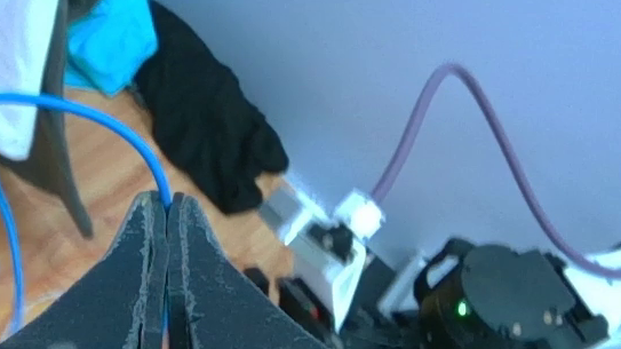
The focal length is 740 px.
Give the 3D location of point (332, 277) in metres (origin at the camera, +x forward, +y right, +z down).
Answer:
(0.427, 0.010, 0.057)

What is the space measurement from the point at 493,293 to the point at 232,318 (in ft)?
1.172

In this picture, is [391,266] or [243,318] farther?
[391,266]

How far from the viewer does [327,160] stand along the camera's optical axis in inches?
37.92

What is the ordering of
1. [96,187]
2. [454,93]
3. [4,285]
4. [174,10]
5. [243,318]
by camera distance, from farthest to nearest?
[174,10] > [454,93] > [96,187] > [4,285] > [243,318]

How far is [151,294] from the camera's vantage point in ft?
0.305

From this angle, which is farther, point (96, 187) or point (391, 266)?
point (391, 266)

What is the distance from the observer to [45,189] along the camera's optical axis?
0.697 meters

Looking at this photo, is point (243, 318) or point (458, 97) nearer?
point (243, 318)

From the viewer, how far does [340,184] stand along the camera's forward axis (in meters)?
0.970

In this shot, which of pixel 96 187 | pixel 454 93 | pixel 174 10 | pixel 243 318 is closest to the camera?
pixel 243 318

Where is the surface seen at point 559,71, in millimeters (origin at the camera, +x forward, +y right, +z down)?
(783, 241, -103)

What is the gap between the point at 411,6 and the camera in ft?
2.703

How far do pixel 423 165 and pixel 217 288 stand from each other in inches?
32.32

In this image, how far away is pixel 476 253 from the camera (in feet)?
1.423

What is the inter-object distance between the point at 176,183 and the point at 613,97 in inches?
17.92

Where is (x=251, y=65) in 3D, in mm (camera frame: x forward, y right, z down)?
(956, -79, -140)

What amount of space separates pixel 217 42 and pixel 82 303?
90.4cm

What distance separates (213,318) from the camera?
3.33 inches

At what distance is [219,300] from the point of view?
0.091m

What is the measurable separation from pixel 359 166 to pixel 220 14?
0.261m

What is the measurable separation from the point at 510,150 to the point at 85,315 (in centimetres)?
79.2

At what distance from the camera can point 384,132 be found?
908mm
